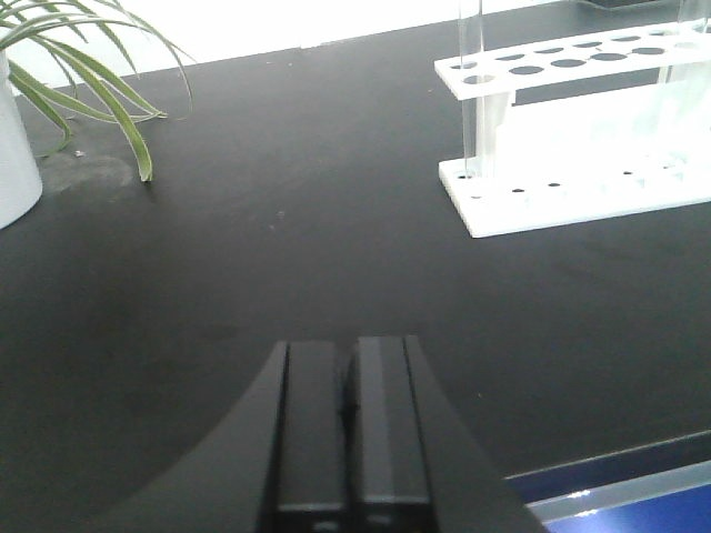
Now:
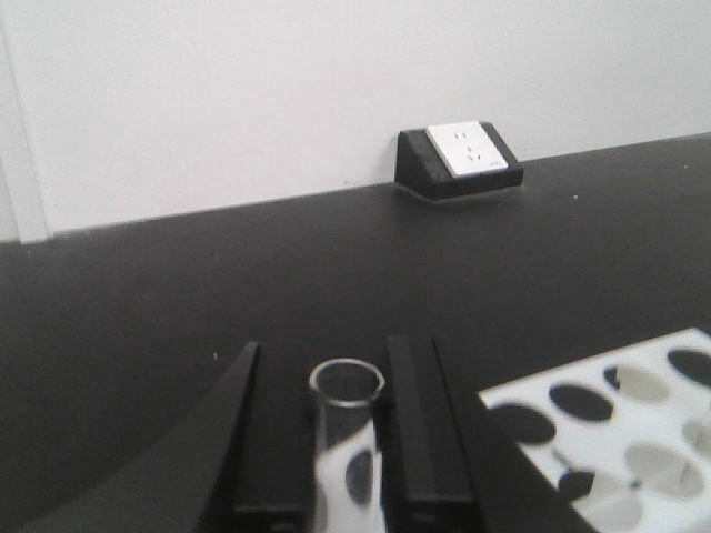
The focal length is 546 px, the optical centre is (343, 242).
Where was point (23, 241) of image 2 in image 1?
[303, 47]
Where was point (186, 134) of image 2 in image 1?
out of view
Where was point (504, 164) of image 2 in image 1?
out of view
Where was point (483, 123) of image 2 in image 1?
out of view
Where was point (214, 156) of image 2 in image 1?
out of view
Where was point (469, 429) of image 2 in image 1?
on the gripper
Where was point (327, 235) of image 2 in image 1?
[511, 33]
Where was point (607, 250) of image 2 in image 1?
out of view
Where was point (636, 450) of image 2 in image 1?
[644, 51]
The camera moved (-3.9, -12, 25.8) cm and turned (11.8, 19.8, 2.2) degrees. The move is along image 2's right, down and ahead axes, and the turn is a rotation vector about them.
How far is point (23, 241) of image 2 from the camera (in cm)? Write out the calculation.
In image 1: (303, 47)
Lens distortion: small
With the camera's turn undone = (303, 47) rotated by (-11.8, -19.8, -2.2) degrees = (101, 161)
Disparity in y = 161 - 241 = -80 px
Pixels from centre = 161 - 242 = -81 px
Depth = (focal length × move down - pixels from centre × move ahead) / disparity = (546 × (-12) - (-81) × 25.8) / (-80) = (-6552 - (-2089.8)) / (-80) = -4462.2 / (-80) = 55.8 cm
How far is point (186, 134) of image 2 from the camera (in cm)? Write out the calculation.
In image 1: out of view, so can't triangulate
Depth ≈ 59.8 cm
